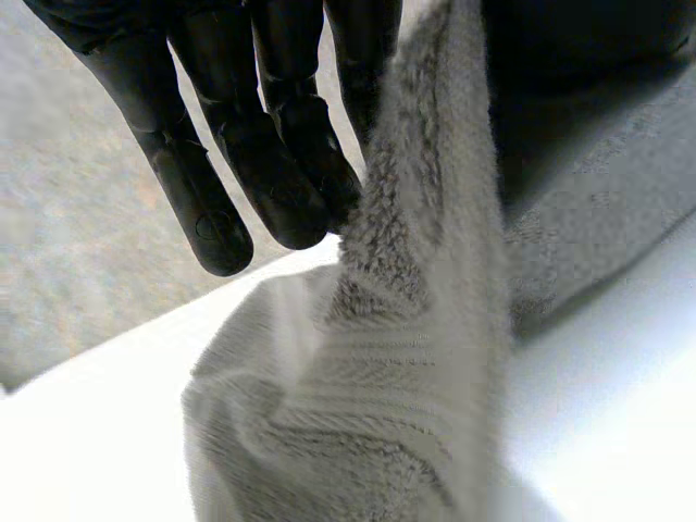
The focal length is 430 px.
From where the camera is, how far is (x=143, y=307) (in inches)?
22.16

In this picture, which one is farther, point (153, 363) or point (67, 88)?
point (67, 88)

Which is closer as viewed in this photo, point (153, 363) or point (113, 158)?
point (153, 363)

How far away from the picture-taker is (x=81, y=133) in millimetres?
511

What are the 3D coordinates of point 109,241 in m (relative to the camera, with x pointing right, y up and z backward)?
(-0.304, 0.029, -0.538)

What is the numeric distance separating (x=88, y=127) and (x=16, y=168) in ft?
0.303

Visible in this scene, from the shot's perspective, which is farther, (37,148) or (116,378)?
(37,148)

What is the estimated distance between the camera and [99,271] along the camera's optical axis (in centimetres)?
54.0

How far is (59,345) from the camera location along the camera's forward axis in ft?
1.765

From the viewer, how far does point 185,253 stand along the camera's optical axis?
1.867ft

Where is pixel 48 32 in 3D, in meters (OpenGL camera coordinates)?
(-0.346, 0.268, -0.487)

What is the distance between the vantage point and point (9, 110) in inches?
19.11

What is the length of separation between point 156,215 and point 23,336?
0.218 meters

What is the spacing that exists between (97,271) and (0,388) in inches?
6.85

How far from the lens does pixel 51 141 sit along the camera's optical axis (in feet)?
1.648

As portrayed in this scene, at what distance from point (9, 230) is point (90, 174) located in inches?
4.43

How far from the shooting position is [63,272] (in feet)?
1.730
